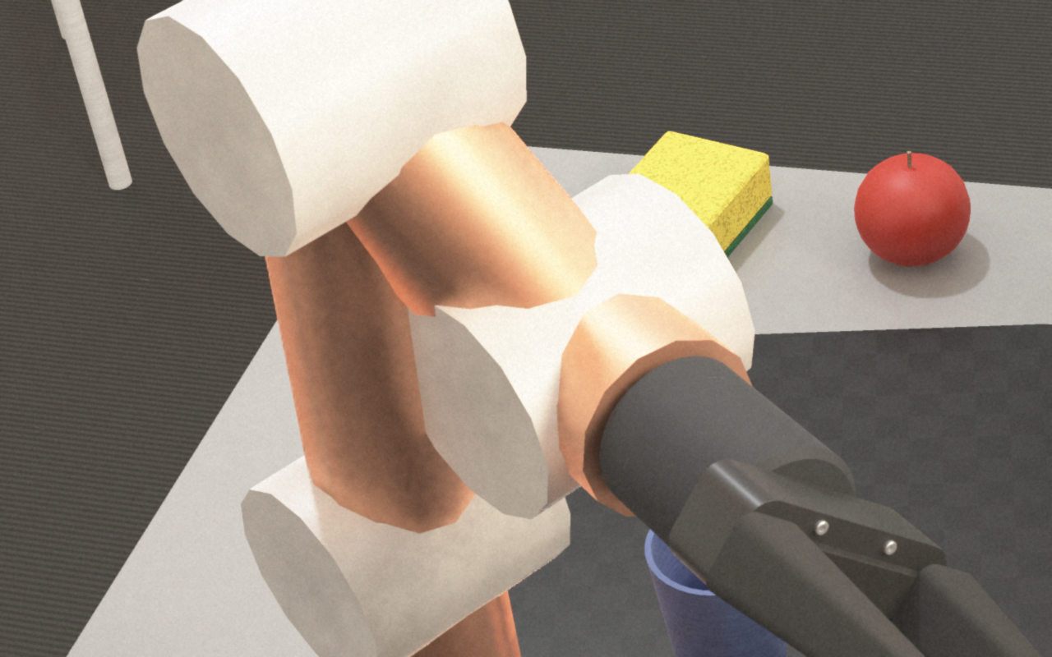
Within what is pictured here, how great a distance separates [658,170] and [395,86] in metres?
0.659

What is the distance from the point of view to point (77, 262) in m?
2.942

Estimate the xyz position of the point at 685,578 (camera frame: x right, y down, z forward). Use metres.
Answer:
(0.076, 0.119, 1.200)

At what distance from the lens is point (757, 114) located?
2983 mm

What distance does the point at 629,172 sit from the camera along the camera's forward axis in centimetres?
151.2

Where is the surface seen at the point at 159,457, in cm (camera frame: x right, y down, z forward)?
(-38.5, 13.5, 264.6)

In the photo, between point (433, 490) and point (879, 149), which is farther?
point (879, 149)

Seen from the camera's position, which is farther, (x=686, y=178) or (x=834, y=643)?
(x=686, y=178)

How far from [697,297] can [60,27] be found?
2526 millimetres

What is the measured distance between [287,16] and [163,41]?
49 millimetres

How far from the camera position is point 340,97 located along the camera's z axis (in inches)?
33.47

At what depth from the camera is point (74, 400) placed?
8.993 ft

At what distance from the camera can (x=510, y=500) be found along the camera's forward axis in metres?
0.949

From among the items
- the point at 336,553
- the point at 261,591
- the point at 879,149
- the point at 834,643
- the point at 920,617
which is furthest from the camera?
the point at 879,149

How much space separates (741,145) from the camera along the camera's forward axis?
293.8cm

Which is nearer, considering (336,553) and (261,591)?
(336,553)

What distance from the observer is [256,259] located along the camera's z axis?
2.897 m

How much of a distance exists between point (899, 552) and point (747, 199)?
671 millimetres

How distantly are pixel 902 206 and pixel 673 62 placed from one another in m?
1.691

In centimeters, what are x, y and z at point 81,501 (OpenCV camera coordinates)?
(-46.0, 17.9, 260.8)

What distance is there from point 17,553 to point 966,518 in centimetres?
147.1

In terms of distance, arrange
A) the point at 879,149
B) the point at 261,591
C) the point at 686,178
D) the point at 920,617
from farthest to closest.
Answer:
the point at 879,149, the point at 686,178, the point at 261,591, the point at 920,617

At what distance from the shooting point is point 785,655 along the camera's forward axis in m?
1.193
